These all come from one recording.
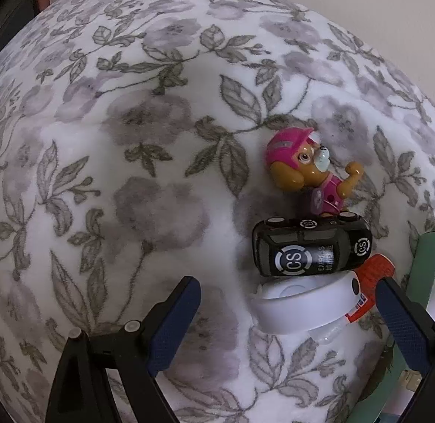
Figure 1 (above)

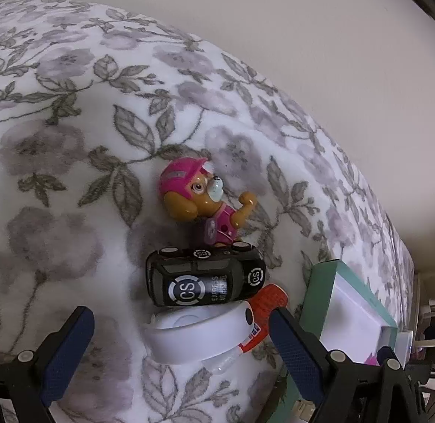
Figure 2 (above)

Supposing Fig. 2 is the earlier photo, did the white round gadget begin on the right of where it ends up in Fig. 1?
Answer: No.
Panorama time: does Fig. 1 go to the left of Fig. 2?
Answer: Yes.
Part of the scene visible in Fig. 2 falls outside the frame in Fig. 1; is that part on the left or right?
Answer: Right.
